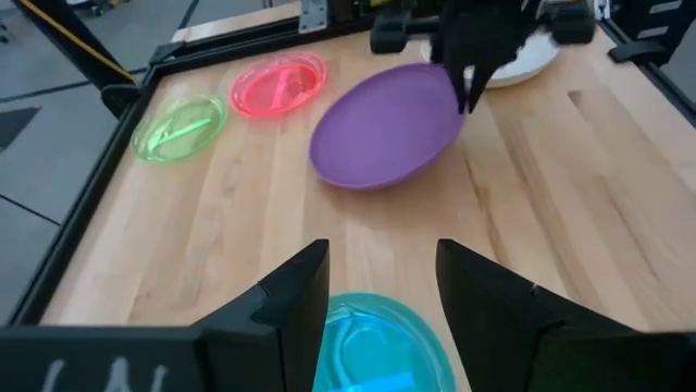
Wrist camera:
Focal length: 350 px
* **forward distance from the gripper tips along the gripper's axis to the teal plate at (383, 355) (meters):** 0.137
* **Image-frame vertical shift to point the jaws at the teal plate at (383, 355):** down
* **end effector lateral offset to the teal plate at (383, 355) (meters; count right as positive):** +0.017
